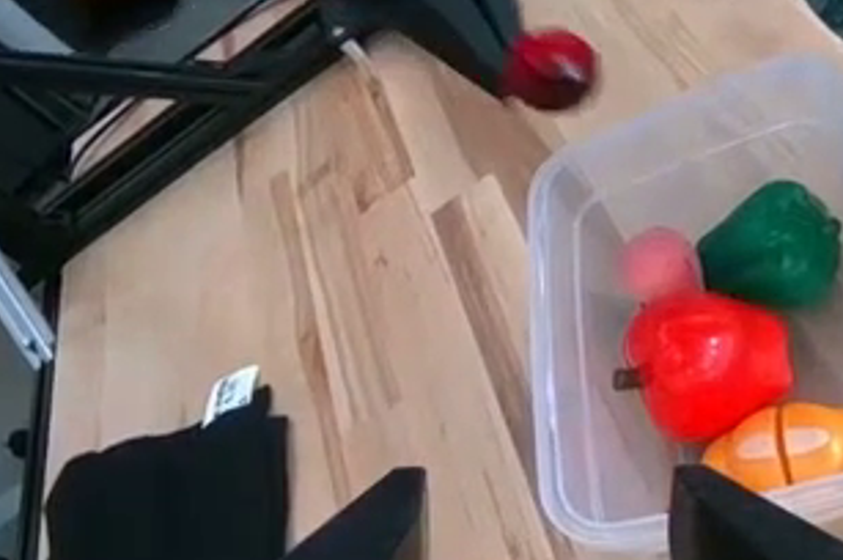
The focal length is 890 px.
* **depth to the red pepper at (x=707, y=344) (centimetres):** 32
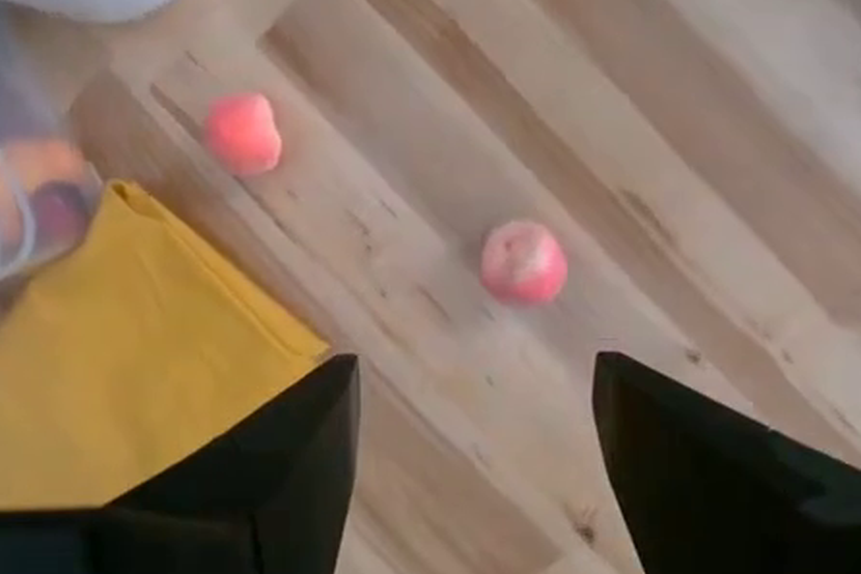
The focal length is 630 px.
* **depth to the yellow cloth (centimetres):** 27
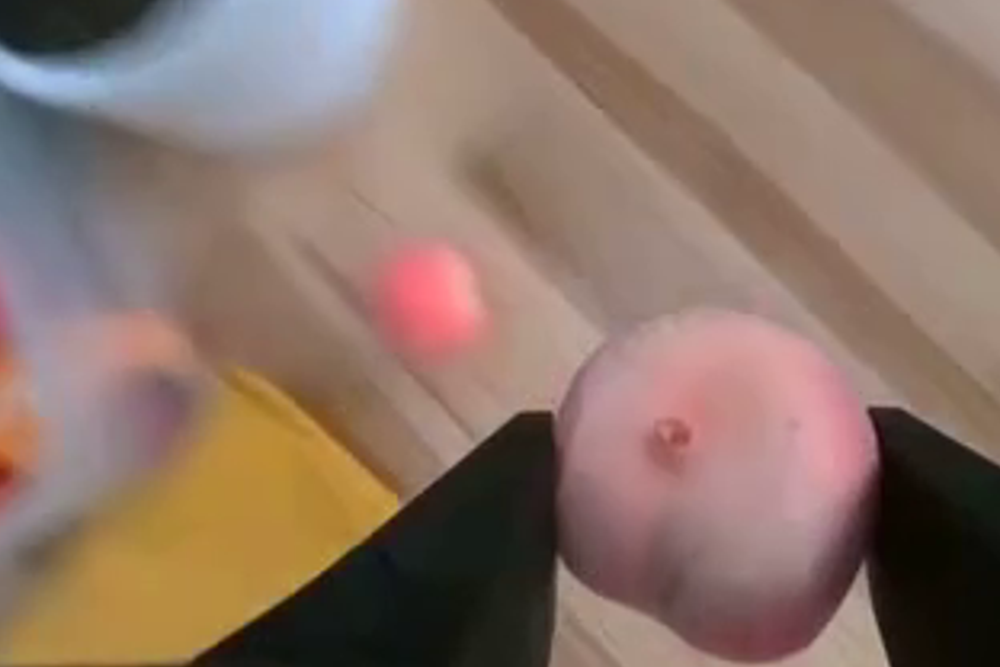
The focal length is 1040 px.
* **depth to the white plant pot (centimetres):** 25
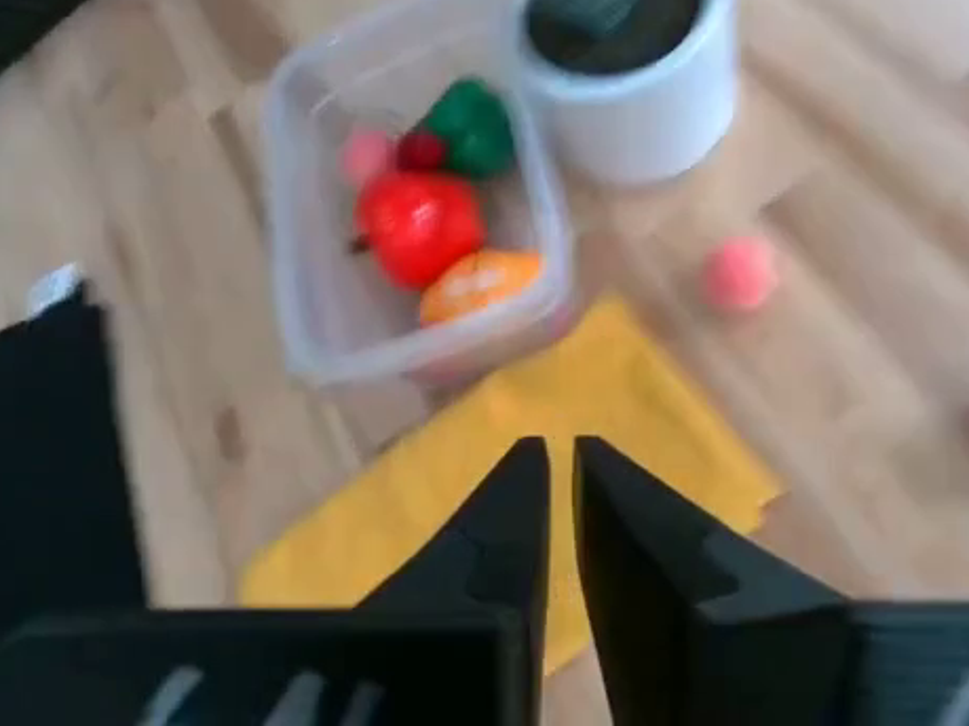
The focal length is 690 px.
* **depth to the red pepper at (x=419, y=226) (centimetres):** 32
